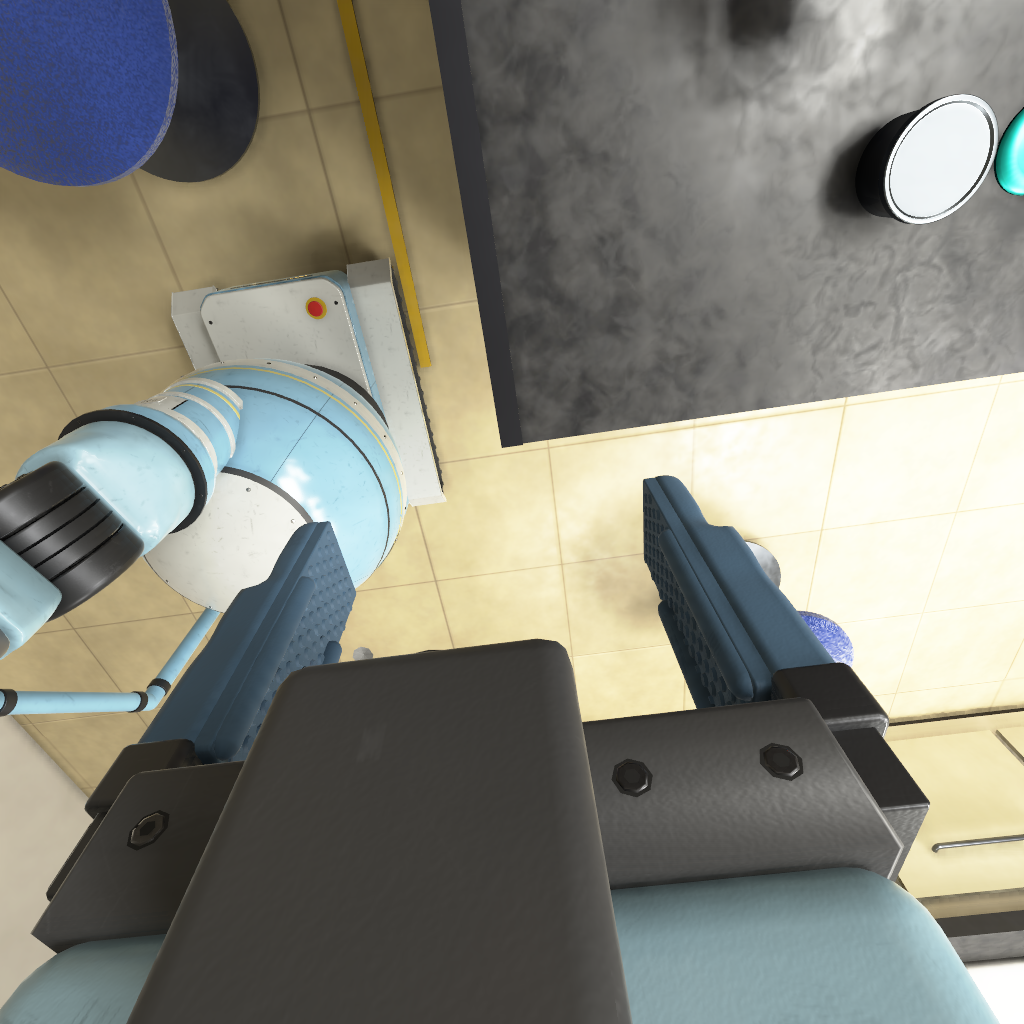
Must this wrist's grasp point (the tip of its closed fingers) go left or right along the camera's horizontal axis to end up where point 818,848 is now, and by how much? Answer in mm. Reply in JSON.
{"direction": "right", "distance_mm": 38}

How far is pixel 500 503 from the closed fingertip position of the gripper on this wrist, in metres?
1.55

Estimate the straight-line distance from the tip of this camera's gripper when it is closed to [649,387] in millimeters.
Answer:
587

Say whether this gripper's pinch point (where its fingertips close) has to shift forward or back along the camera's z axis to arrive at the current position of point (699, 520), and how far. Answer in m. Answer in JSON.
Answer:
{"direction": "back", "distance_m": 0.032}

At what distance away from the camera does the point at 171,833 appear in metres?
0.07

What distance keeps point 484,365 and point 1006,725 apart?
2620 millimetres

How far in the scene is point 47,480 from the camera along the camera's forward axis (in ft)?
1.74

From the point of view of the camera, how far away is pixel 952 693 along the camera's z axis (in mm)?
2240

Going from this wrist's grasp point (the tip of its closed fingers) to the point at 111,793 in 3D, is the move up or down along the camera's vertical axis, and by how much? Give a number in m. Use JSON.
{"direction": "down", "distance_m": 0.035}

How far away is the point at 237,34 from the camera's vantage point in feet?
3.50

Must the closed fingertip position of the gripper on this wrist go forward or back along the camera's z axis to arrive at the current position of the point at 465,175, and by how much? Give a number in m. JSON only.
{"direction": "forward", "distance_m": 0.402}

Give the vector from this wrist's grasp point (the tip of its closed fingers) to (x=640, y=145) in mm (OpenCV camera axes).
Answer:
(143, -397, 397)

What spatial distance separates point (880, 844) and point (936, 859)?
8.340ft

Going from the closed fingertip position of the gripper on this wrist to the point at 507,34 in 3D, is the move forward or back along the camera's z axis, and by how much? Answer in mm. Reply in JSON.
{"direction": "forward", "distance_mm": 349}

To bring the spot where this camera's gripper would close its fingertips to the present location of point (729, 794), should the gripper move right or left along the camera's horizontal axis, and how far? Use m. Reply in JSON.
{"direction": "right", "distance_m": 0.031}

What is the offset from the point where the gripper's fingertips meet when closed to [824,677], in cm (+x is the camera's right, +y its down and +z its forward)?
(5.5, 1.8, -7.7)

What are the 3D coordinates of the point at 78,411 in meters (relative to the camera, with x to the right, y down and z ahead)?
(-1.255, -0.291, 1.512)

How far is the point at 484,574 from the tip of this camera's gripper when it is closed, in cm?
170.7

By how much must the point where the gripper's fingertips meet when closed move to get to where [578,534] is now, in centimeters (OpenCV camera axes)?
(23.2, 6.8, 161.8)

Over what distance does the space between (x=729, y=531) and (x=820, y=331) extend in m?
0.68
